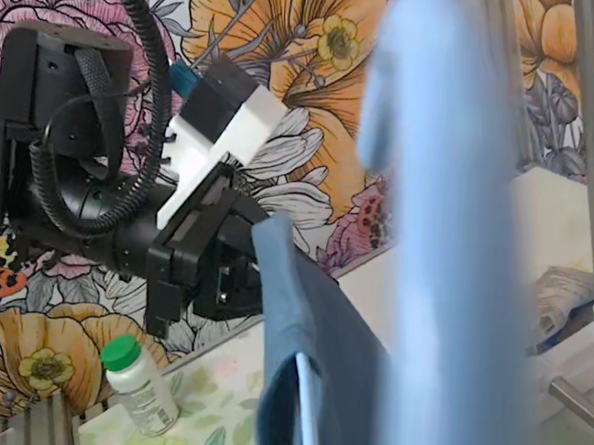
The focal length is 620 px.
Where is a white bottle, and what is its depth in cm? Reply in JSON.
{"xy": [134, 376], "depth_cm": 63.2}
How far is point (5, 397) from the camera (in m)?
0.760
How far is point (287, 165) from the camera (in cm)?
80.3
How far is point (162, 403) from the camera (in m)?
0.661
